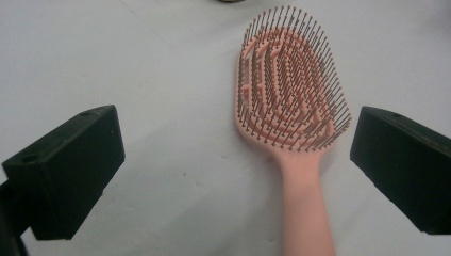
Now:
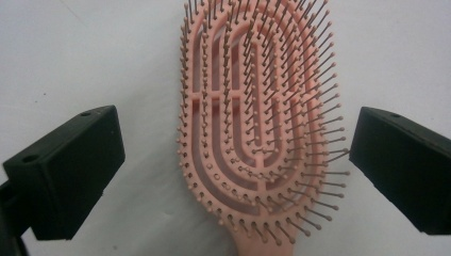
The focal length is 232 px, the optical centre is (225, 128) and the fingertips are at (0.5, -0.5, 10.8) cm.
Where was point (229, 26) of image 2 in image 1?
[267, 51]
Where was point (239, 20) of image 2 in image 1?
[274, 48]
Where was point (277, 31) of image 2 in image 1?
[296, 55]
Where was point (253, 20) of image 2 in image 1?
[282, 49]
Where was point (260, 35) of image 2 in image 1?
[286, 56]
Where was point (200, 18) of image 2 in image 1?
[249, 48]
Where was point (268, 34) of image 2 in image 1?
[291, 57]
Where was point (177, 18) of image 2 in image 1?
[231, 52]
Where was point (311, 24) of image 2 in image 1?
[318, 55]
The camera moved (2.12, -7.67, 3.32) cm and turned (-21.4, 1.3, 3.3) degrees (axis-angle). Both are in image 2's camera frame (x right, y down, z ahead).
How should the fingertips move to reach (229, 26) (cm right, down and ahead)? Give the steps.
In image 1: (267, 51)
Lens distortion: small
With the camera's turn undone = (267, 51) rotated by (21.4, -1.3, -3.3) degrees = (262, -67)
Shift in y = -67 − 26 = -93 px
Pixels from centre = -67 − 128 = -195 px
Depth = (focal length × move down − pixels from centre × move ahead) ÷ shift = (232 × (-7.67) − (-195) × 3.32) ÷ (-93) = (-1779.44 − (-647.4)) ÷ (-93) = -1132.04 ÷ (-93) = 12.2 cm
Right of the camera = (x − centre x) × depth ÷ focal length = (229 − 225) × 12.2 ÷ 232 = 0.2 cm
Down from the camera = (y − centre y) × depth ÷ focal length = (26 − 128) × 12.2 ÷ 232 = -5.4 cm
Offset = (right, down, depth) − fingertips = (0.2, -5.4, 12.2) − (0.5, -0.5, 10.8) = (-0.3, -4.9, 1.4) cm
Between the fingers? no
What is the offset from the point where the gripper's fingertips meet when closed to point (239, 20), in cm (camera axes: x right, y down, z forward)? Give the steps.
In image 1: (274, 48)
Lens distortion: small
With the camera's turn undone = (274, 48) rotated by (21.4, -1.3, -3.3) degrees = (271, -72)
Shift in y = -72 − 20 = -92 px
Pixels from centre = -72 − 128 = -200 px
Depth = (focal length × move down − pixels from centre × move ahead) ÷ shift = (232 × (-7.67) − (-200) × 3.32) ÷ (-92) = (-1779.44 − (-664)) ÷ (-92) = -1115.44 ÷ (-92) = 12.1 cm
Right of the camera = (x − centre x) × depth ÷ focal length = (239 − 225) × 12.1 ÷ 232 = 0.7 cm
Down from the camera = (y − centre y) × depth ÷ focal length = (20 − 128) × 12.1 ÷ 232 = -5.6 cm
Offset = (right, down, depth) − fingertips = (0.7, -5.6, 12.1) − (0.5, -0.5, 10.8) = (0.2, -5.1, 1.3) cm
Between the fingers? no
